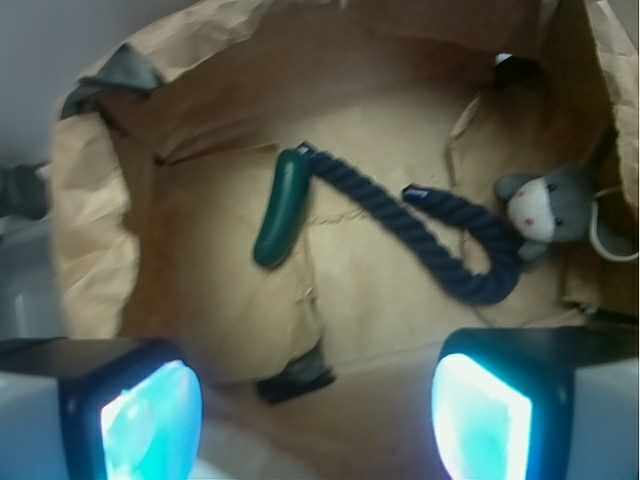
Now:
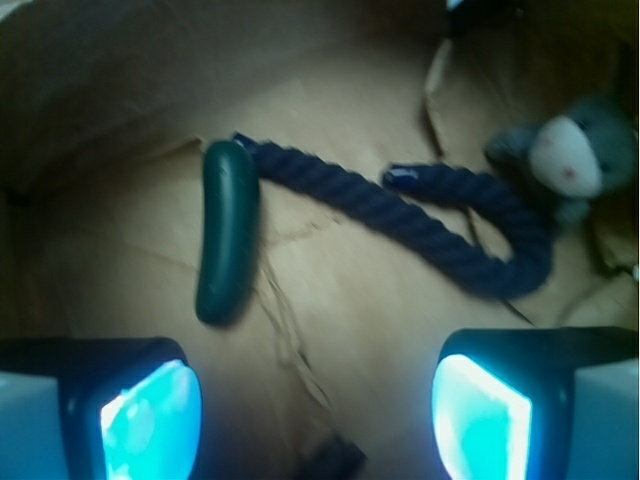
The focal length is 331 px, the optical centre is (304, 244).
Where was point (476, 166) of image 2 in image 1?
[481, 197]
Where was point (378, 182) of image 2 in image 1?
[398, 195]
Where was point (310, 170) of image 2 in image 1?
[349, 178]
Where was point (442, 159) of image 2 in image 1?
[454, 187]
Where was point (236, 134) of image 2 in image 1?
[303, 143]
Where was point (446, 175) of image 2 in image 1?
[448, 201]
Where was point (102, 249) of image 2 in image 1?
[204, 202]
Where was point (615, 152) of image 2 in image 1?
[570, 213]
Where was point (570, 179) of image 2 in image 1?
[530, 226]
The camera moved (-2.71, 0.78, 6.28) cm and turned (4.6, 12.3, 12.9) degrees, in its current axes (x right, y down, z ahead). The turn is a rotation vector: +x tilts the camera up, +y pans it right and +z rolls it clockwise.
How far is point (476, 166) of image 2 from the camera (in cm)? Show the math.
In image 1: (481, 197)
Lens distortion: small
With the camera's turn undone = (481, 197) rotated by (-4.6, -12.3, -12.9) degrees = (387, 199)
Disparity in x = 387 - 476 = -89 px
Pixels from centre = 387 - 304 = 83 px
Depth = (focal length * move right - pixels from centre * move ahead) / disparity = (331 * (-2.71) - 83 * 6.28) / (-89) = (-897.01 - 521.24) / (-89) = -1418.25 / (-89) = 15.9 cm
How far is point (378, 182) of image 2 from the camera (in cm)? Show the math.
In image 1: (398, 195)
Lens distortion: small
With the camera's turn undone = (398, 195) rotated by (-4.6, -12.3, -12.9) degrees = (315, 212)
Disparity in x = 315 - 378 = -63 px
Pixels from centre = 315 - 304 = 11 px
Depth = (focal length * move right - pixels from centre * move ahead) / disparity = (331 * (-2.71) - 11 * 6.28) / (-63) = (-897.01 - 69.08) / (-63) = -966.09 / (-63) = 15.3 cm
